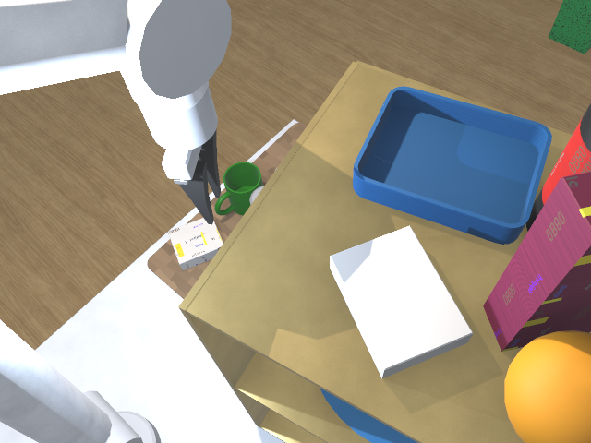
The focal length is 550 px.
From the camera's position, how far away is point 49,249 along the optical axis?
1.919 meters

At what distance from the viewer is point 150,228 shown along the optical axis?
6.355 feet

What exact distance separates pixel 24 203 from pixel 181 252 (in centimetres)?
133.1

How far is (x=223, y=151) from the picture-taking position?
2091 millimetres

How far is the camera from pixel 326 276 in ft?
1.416

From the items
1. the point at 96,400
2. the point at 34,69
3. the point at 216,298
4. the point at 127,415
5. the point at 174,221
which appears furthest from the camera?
the point at 174,221

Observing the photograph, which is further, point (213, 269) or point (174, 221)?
point (174, 221)

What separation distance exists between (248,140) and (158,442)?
1441 millimetres

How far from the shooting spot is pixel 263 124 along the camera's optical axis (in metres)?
2.149

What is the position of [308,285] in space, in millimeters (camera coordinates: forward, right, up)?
(429, 10, -50)

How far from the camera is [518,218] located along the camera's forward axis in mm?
444

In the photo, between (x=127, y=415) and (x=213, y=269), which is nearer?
(x=213, y=269)

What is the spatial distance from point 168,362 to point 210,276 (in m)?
0.519

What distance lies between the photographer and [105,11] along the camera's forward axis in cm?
34.7

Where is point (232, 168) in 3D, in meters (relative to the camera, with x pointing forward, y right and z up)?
(1.001, -0.115, 0.097)

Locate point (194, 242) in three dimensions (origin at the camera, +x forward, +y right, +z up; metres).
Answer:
(0.979, -0.180, -0.037)

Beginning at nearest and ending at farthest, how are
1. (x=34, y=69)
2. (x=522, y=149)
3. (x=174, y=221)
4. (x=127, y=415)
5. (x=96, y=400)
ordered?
(x=34, y=69) → (x=522, y=149) → (x=96, y=400) → (x=127, y=415) → (x=174, y=221)

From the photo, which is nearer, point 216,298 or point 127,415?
point 216,298

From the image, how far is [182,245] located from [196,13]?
2.099ft

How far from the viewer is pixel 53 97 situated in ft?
7.540

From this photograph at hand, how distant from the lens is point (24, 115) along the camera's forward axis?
7.397 ft

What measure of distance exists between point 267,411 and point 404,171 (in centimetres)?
50.9

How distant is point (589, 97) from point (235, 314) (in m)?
2.132
